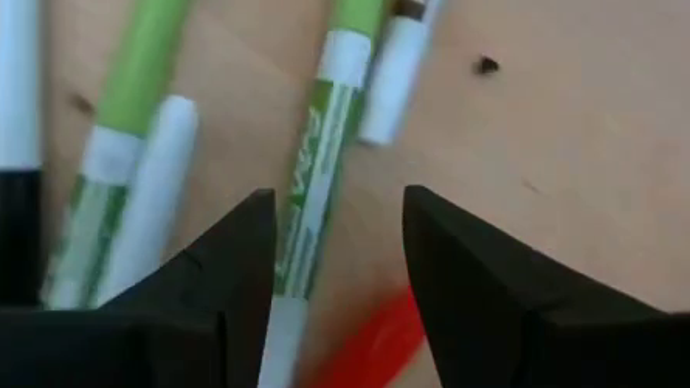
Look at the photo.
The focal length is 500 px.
Q1. If this photo is mirrored horizontally, which side of the black-capped white marker at pixel (6, 233) will the green marker at pixel (140, 69) be on, left or right? Return JSON.
A1. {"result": "left"}

Q2. From the camera's view, which way would the black-capped white marker at pixel (6, 233) have to be slid to move it away from the gripper, right or left? Return JSON.
A2. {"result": "left"}

Q3. Drag the green marker at pixel (140, 69) horizontally toward the nearest side edge of the frame. Which of its sides is at the front, left or right? Return JSON.
A3. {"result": "left"}

